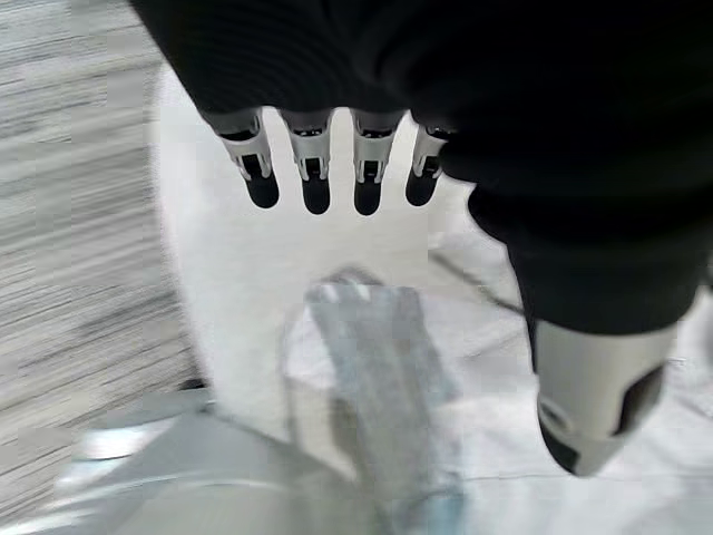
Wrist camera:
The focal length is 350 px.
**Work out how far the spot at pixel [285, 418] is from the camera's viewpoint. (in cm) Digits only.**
22.3

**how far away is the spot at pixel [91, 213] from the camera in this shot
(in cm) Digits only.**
57.6

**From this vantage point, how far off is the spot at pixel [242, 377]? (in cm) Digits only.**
22.9

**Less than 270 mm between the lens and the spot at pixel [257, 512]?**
Yes

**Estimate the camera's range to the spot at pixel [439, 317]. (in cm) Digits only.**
23.3

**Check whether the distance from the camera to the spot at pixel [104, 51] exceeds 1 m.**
No

